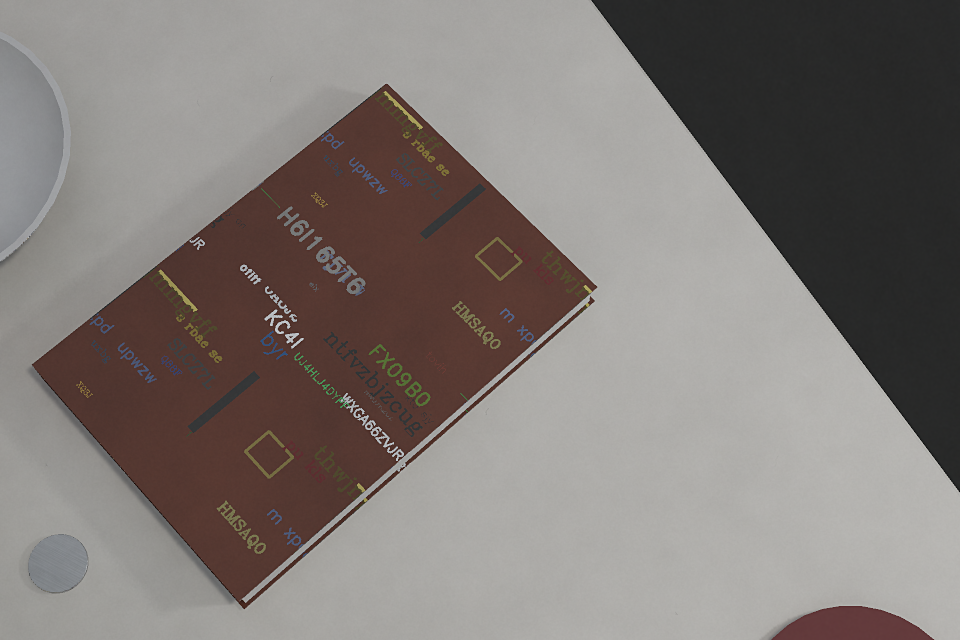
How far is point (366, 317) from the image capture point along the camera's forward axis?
0.669m

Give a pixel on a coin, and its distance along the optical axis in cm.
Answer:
[58, 563], 64.4 cm

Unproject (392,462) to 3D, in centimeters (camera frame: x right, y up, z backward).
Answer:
(-3.6, -5.8, -64.5)

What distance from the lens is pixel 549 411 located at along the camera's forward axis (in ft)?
2.201

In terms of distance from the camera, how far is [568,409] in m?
0.671

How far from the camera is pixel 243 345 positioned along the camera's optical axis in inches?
26.13

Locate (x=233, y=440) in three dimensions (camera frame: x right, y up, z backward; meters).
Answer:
(-0.102, -0.050, -0.648)

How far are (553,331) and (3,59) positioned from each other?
27.6 cm

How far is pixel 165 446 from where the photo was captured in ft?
2.124

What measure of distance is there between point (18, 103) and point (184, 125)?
74mm

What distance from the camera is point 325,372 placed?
2.163 ft

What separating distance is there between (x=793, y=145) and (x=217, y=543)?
73.1 centimetres

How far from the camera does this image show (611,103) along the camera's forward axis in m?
0.726

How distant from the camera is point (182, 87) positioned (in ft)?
2.389

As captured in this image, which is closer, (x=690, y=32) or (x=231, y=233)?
(x=231, y=233)

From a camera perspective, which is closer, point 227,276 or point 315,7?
point 227,276

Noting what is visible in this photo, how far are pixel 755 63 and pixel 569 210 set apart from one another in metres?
0.561
